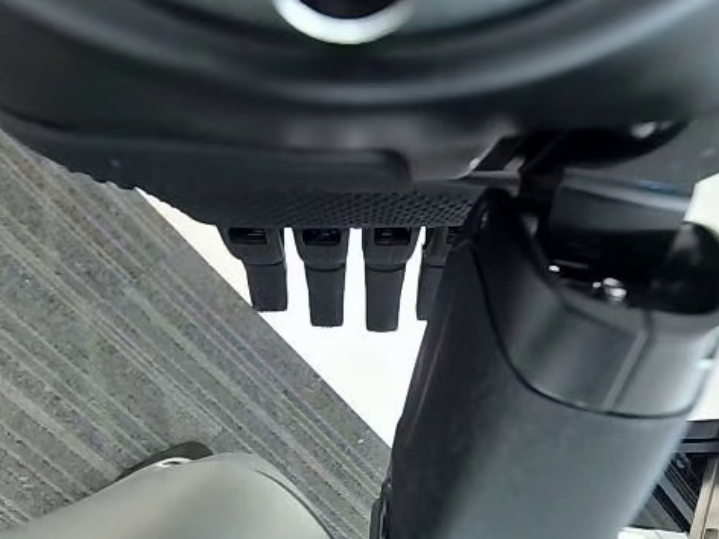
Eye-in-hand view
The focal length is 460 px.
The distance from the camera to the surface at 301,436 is 629 millimeters.
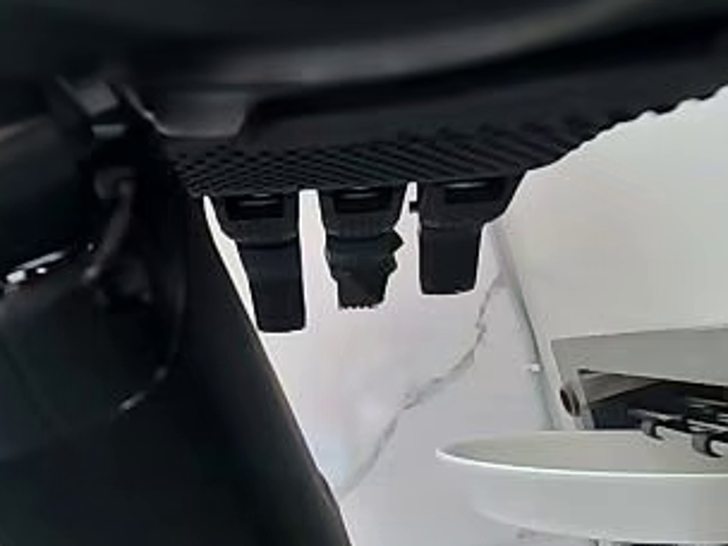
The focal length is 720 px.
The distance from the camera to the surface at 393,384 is 712 millimeters.
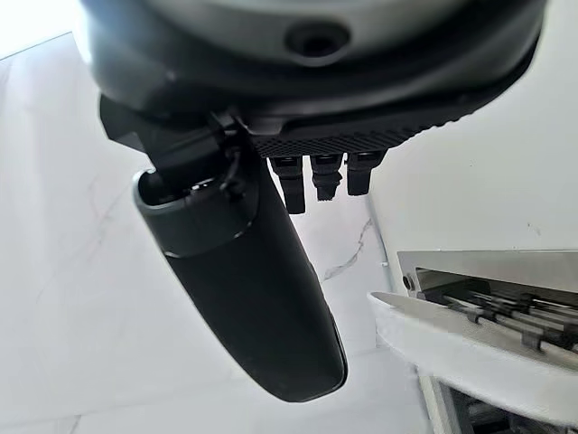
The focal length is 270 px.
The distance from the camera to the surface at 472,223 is 299 millimeters.
